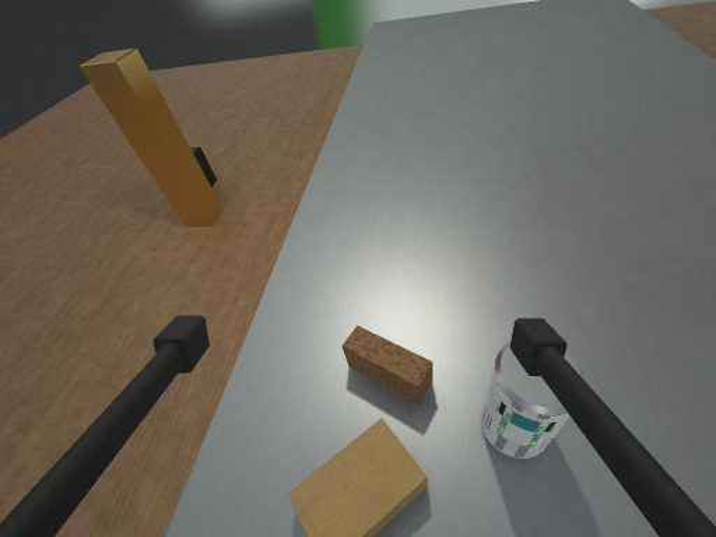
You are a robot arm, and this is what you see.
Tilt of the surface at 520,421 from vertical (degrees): 0
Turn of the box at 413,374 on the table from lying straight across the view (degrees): 34
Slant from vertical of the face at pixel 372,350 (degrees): 90
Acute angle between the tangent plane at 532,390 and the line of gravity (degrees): 90
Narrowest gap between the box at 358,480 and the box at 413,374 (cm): 4
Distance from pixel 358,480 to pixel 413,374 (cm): 11
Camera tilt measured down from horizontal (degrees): 47
